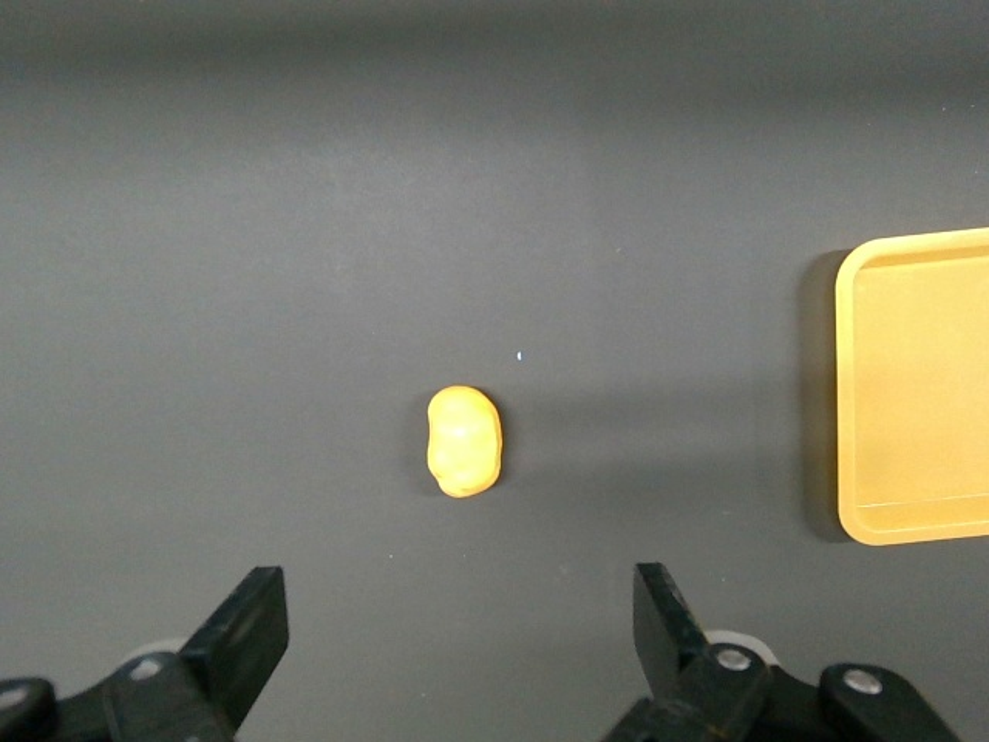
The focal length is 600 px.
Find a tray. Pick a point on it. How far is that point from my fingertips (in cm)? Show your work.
Where the fingertips would meet: at (461, 604), depth: about 16.4 cm
Tray: at (912, 294), depth: about 50.4 cm
Forward = object depth - fingertip depth = 50.4 - 16.4 = 34.0 cm
Right of the fingertips: about 36.1 cm
Down from the fingertips: about -13.3 cm
Total distance = sqrt(forward^2 + right^2 + down^2) = sqrt(34.0^2 + 36.1^2 + (-13.3)^2) = 51.3 cm
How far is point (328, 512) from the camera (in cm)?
54.1
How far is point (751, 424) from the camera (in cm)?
52.6
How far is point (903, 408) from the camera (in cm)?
51.6
